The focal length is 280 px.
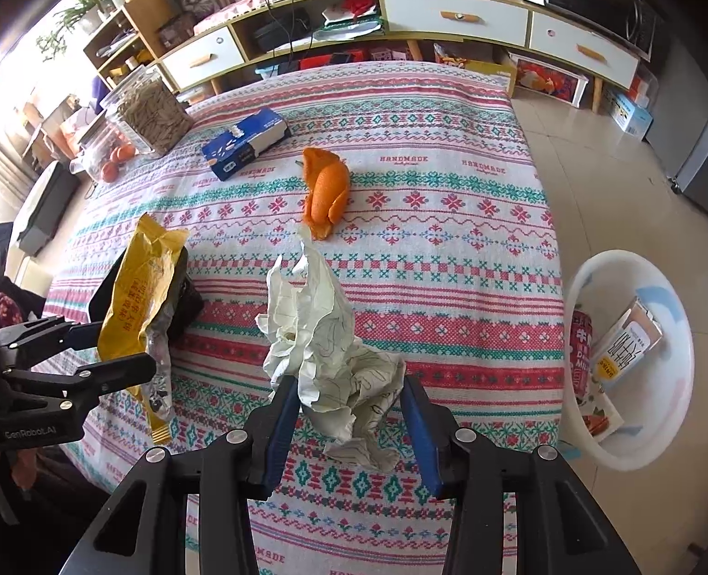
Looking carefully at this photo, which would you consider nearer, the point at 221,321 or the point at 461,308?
the point at 461,308

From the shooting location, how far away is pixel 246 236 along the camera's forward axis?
0.217 metres

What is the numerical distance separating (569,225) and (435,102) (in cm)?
48.3

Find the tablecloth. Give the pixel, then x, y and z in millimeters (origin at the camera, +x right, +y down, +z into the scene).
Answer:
(441, 272), at (55, -10, 174)

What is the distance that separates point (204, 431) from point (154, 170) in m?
0.361

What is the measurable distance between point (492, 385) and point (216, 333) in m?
0.188

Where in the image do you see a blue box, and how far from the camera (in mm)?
(245,143), 242 mm

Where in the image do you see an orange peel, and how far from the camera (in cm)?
[323, 189], 19.9 cm

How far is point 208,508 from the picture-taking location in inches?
1.64

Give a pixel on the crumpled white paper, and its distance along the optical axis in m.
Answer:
(335, 350), 0.101 m

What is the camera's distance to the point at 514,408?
0.137m

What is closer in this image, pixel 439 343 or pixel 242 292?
pixel 439 343

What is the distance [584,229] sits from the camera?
0.497m

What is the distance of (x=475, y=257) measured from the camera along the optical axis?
0.176 m

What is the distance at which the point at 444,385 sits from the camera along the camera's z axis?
5.76 inches

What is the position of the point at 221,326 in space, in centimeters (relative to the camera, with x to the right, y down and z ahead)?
(-9.5, 2.7, 18.8)

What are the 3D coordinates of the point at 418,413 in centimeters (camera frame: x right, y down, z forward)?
(2.2, 4.2, 8.7)

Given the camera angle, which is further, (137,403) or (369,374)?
(137,403)

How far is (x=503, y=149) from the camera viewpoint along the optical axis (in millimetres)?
220

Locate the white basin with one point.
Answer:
[625, 456]

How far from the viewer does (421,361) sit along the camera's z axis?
154 millimetres

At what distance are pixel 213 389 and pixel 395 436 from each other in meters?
0.124

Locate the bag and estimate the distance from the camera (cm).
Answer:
(137, 304), 15.9 cm
